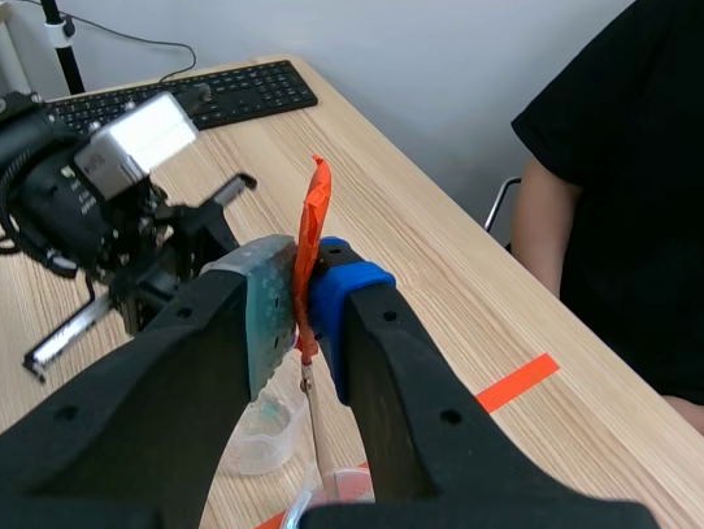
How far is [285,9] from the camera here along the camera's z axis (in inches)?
32.09

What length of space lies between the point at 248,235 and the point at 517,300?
1.012ft

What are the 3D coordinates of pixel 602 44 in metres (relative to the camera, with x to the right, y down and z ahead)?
(0.298, -0.262, 0.590)

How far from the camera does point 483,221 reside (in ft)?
3.429

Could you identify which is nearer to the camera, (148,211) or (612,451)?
(148,211)

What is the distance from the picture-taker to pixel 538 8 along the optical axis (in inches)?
29.46

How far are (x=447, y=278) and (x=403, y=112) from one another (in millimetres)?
456

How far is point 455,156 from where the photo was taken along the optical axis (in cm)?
96.4

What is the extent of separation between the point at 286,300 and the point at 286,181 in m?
0.545

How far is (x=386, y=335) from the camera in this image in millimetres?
84

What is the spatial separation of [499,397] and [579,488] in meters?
0.096

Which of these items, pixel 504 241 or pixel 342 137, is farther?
pixel 504 241

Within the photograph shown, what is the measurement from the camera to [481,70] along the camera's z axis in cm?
83.5

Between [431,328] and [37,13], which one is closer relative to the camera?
[431,328]

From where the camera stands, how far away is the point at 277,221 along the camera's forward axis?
601 mm

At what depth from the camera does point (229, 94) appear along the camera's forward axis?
74.7 centimetres

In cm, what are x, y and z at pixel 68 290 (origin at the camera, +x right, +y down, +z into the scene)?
(-28.6, 2.6, 50.9)

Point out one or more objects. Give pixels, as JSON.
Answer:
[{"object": "tag", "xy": [308, 229]}]
